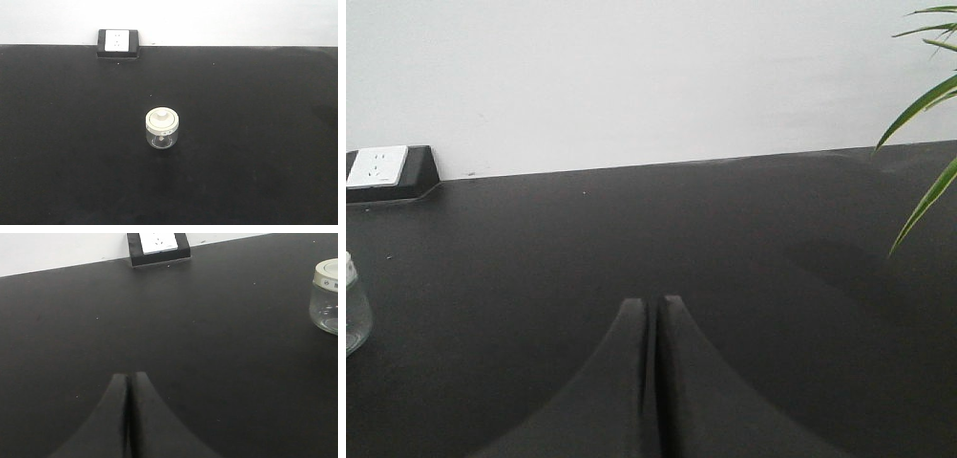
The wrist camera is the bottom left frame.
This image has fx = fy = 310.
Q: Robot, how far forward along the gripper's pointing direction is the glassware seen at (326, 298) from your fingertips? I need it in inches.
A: 10.1 in
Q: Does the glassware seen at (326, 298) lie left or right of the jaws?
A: right
